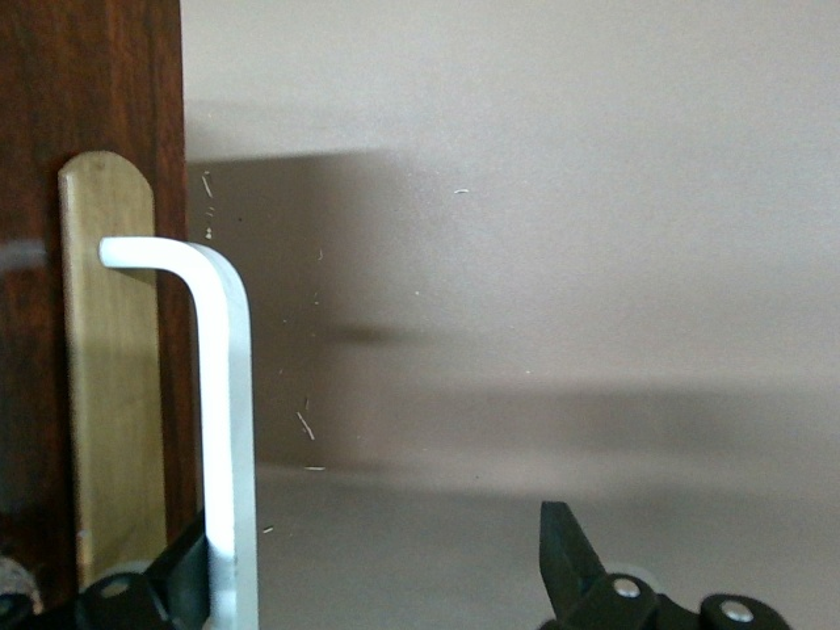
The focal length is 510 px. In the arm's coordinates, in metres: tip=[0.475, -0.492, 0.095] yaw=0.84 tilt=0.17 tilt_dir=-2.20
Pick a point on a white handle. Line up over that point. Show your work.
White handle: pixel (214, 282)
Where the gripper would land: (437, 418)
Offset right in the image ≈ -0.031 m
Offset up in the image ≈ 0.076 m
Image right, in the arm's axes = (cos(yaw), sin(yaw)) = (cos(0.84), sin(0.84)) = (0.667, 0.745)
Image up, in the arm's axes = (-sin(yaw), cos(yaw)) = (-0.745, 0.667)
Move = offset right × image right + offset up × image up = -0.031 × (0.667, 0.745) + 0.076 × (-0.745, 0.667) = (-0.077, 0.028) m
Target = tip + move = (0.475, -0.492) + (-0.077, 0.028) = (0.398, -0.464) m
Length of the move = √((-0.077)² + 0.028²) = 0.082 m
Lined up to begin with (within 0.02 m)? 0.082 ≥ 0.02, so no
